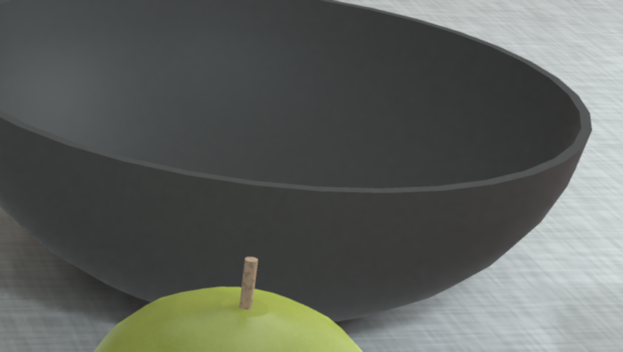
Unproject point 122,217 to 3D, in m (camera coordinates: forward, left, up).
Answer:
(0.477, 0.046, -0.010)

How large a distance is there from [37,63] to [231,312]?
0.23m

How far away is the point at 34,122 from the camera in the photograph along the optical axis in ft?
1.93

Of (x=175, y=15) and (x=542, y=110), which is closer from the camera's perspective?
(x=542, y=110)

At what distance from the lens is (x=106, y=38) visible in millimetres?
616

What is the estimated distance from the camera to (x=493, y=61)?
0.60 m

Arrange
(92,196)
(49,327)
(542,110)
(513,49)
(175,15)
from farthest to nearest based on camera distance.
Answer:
(513,49), (175,15), (542,110), (49,327), (92,196)

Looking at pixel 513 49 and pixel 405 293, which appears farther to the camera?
pixel 513 49

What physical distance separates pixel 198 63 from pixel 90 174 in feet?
0.53

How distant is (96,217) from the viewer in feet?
1.58

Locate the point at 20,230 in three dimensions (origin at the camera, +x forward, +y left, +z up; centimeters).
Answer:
(57.3, 8.4, -1.6)

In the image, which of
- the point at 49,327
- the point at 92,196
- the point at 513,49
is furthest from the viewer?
the point at 513,49

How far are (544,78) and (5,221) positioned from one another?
16.4 cm

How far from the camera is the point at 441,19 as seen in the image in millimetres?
858

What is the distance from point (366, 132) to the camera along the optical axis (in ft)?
2.04

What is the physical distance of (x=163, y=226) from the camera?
475mm

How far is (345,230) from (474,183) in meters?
0.04

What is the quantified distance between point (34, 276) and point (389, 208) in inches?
4.70

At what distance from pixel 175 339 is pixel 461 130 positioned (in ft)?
0.81

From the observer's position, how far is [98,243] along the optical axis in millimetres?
490

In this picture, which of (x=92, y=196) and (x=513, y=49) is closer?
(x=92, y=196)

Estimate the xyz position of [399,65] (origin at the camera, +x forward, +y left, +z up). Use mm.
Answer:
(625, -28, 35)

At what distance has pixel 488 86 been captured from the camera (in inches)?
23.79
